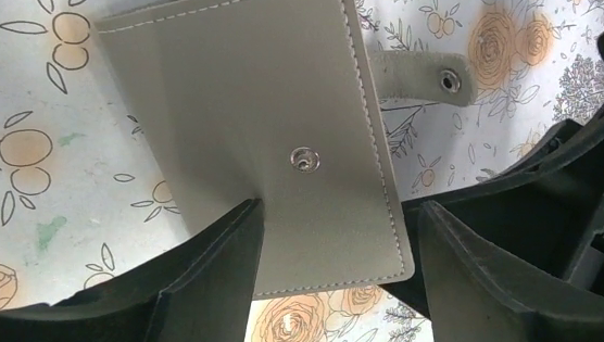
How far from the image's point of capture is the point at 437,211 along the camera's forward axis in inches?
5.16

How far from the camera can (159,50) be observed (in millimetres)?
132

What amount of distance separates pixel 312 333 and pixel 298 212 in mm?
97

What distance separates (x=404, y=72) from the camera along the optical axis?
18.2cm

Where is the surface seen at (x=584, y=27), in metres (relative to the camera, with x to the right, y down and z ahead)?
(0.185, -0.094, 0.283)

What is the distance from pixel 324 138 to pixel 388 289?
67 millimetres

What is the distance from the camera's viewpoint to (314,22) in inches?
4.57

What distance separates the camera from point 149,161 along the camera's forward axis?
0.527ft

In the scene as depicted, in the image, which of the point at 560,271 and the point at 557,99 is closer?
the point at 560,271

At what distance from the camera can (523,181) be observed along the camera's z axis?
15.2 centimetres

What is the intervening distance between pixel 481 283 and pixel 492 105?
0.632 ft

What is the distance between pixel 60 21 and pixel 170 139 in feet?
0.14

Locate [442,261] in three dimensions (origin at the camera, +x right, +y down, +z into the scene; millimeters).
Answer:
(35, 23, 115)

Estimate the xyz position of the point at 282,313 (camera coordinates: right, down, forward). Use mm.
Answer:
(-8, 62, 208)

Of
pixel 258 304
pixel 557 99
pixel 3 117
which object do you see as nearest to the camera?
pixel 3 117

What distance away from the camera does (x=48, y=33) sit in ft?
0.45

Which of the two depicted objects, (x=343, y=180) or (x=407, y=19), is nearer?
(x=343, y=180)

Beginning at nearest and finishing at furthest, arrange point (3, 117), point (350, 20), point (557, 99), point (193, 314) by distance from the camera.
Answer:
point (193, 314), point (350, 20), point (3, 117), point (557, 99)

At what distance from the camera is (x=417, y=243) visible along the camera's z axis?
0.16m

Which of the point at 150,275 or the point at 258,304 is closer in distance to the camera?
the point at 150,275

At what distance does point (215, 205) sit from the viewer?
15.7 centimetres

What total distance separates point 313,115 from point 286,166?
19 mm

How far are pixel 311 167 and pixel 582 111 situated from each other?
0.26m
